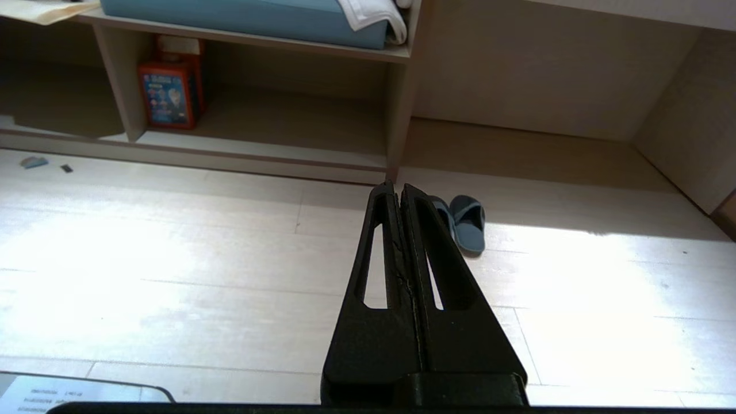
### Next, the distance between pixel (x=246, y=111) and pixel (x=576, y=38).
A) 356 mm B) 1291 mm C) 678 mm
B

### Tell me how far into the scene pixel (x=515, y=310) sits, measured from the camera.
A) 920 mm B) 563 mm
A

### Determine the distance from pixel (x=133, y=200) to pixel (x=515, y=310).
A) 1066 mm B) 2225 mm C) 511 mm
A

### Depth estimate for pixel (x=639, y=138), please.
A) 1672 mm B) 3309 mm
A

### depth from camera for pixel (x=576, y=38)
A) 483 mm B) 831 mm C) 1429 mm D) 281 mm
C

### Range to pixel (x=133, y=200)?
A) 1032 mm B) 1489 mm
A

